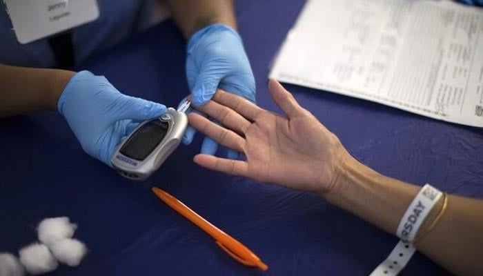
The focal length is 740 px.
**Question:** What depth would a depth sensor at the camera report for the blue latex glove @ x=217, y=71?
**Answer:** 789 mm

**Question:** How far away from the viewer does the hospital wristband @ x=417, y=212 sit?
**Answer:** 695 mm

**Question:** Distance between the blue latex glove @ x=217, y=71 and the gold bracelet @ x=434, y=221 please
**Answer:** 272 mm

